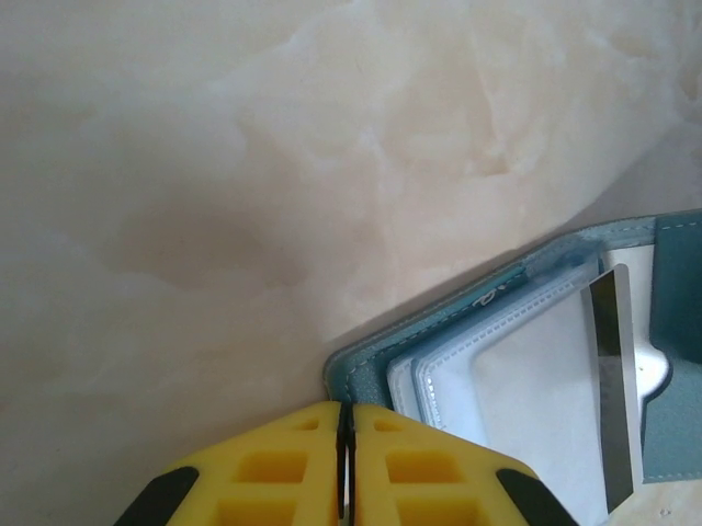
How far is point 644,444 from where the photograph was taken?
0.429 feet

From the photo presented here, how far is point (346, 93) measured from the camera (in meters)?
0.08

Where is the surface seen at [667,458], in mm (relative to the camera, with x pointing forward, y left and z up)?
(134, -102, -60)

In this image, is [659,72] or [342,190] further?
[659,72]

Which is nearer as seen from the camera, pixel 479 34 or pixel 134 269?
pixel 134 269

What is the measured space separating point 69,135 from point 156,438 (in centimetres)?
5.2

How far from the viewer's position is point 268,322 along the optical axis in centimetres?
8.2

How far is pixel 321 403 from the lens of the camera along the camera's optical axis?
87 mm

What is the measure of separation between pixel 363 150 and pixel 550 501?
65mm

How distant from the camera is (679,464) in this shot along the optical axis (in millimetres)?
136

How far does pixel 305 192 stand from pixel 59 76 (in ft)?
0.13

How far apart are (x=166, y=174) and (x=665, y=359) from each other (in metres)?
0.14

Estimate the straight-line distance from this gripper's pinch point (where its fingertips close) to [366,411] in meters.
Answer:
0.01

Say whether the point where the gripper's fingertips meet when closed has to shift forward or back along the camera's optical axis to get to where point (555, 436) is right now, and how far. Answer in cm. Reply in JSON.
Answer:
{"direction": "forward", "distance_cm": 1.9}

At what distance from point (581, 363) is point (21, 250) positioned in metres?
0.12

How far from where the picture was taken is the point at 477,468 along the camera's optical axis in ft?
0.21

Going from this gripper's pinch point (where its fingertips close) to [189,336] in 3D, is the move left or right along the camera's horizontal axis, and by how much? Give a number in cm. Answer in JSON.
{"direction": "left", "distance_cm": 2.8}

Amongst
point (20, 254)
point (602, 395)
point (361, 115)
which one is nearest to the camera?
point (20, 254)

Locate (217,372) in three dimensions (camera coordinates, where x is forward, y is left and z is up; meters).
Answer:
(0.079, 0.023, -0.019)

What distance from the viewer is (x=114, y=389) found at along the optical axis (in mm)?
71

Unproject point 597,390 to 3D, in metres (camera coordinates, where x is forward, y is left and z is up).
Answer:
(0.117, -0.069, -0.034)

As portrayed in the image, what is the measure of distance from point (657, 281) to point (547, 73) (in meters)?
0.06

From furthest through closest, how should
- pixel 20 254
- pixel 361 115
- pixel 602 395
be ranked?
1. pixel 602 395
2. pixel 361 115
3. pixel 20 254

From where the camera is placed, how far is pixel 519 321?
3.94 inches

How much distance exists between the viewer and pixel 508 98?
99 millimetres

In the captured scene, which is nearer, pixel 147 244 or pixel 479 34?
pixel 147 244

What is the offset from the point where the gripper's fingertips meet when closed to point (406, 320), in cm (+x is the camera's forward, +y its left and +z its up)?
(0.4, -1.3, 2.2)
